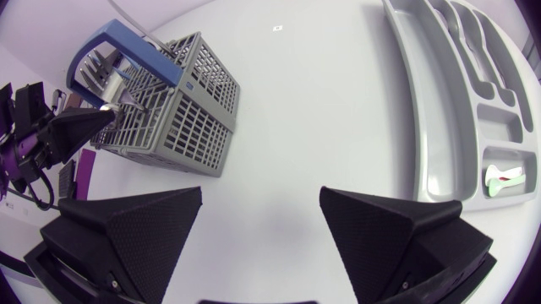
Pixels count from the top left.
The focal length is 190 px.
Question: Check which of the spot at (298, 57) and the spot at (185, 146) is farther from the camera. Answer in JSON.
Answer: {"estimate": "spot at (298, 57)"}

Question: Which of these is closer to the viewer: the basket at pixel (183, 110) or the spot at (208, 135)? Answer in JSON.
Answer: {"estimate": "basket at pixel (183, 110)"}

Question: Tell me which of the spot at (364, 159) and the spot at (240, 199) is more distant from the lens. Answer in JSON.
Answer: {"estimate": "spot at (240, 199)"}

Question: Quick one: depth of the spot at (225, 104)? Answer in centimetres. Answer in JSON.
Answer: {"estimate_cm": 24.1}

Question: Need depth of the spot at (369, 71) from the camera. Answer in centimetres. Answer in JSON.
Answer: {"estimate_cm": 22.1}

